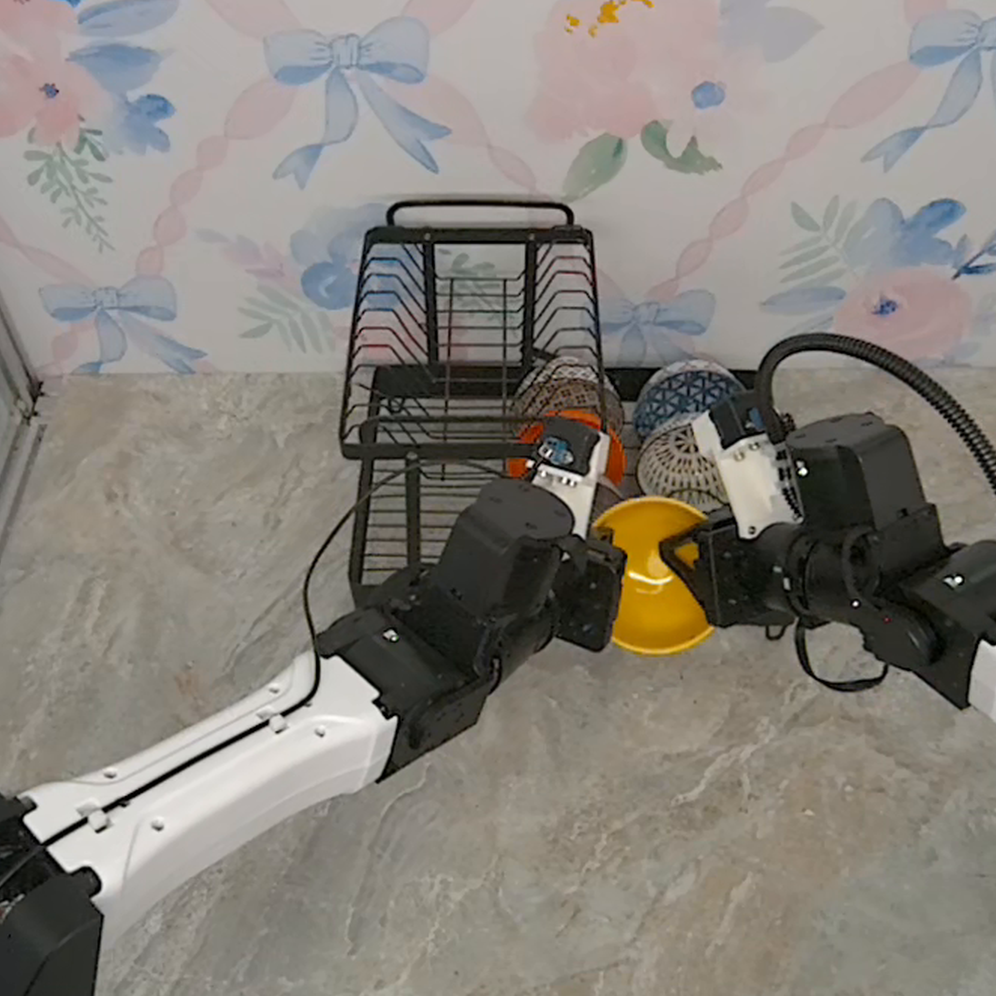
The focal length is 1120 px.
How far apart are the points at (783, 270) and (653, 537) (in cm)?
46.3
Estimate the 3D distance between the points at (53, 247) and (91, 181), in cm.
9.2
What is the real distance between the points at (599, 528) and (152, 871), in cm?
41.0
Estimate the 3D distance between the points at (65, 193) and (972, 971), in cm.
103.7
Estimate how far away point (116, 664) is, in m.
1.010
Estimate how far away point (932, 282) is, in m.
1.177
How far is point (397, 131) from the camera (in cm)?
103.8
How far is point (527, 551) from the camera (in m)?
0.607
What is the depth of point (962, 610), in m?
0.576
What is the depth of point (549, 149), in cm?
105.7
